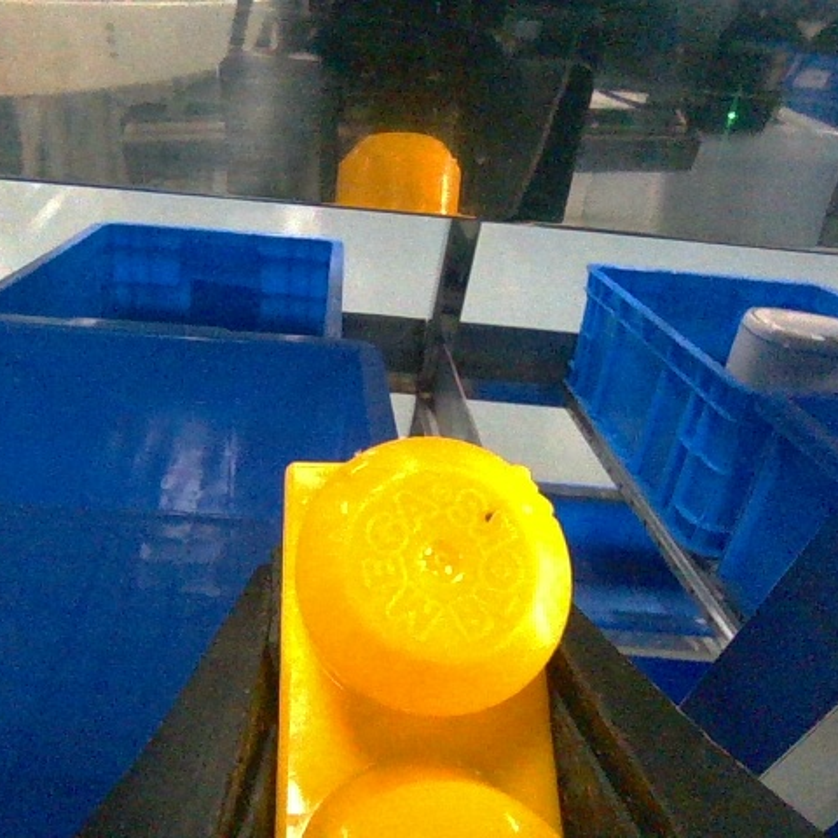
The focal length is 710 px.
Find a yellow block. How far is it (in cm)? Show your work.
Pixel: (423, 528)
Opposite edges: (281, 636), (555, 642)
Span in pixels = √((555 - 281)² + (642 - 636)²) = 274 px
Actual span ≈ 2.9 cm
Distance from the camera = focal length × actual span / span in pixels = 710 × 2.9 / 274 = 7.5 cm
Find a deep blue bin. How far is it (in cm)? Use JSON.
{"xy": [16, 515], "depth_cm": 59.6}
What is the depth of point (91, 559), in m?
0.559
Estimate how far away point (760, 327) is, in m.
0.818
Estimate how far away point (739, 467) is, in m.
0.592
